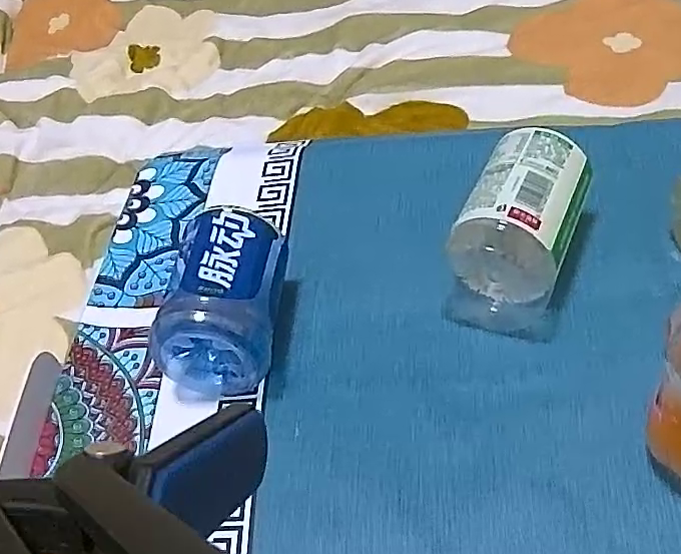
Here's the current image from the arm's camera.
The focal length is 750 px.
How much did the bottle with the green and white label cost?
Can't tell from the photo.
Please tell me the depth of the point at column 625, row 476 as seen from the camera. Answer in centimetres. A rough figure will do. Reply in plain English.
Somewhere near 33cm.
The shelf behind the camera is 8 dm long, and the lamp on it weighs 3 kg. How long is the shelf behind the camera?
8 dm
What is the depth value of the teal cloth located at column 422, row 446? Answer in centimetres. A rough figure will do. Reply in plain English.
The depth is 36cm.
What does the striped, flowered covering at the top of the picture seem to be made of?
It seems to be made of soft fabric.
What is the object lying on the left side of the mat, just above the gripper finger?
It is a clear blue bottle with a dark blue label.
